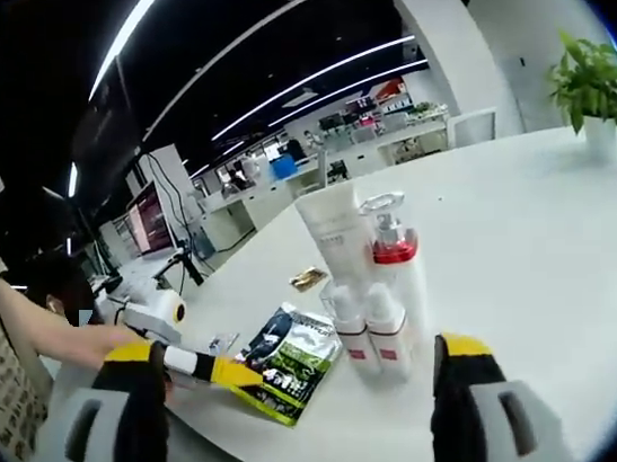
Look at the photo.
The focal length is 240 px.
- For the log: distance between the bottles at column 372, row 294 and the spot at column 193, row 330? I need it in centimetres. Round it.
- 45 centimeters
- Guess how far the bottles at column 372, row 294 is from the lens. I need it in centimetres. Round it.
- 17 centimeters
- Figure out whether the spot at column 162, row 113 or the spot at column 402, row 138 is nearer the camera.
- the spot at column 402, row 138
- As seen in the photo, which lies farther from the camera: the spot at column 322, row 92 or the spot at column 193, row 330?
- the spot at column 322, row 92
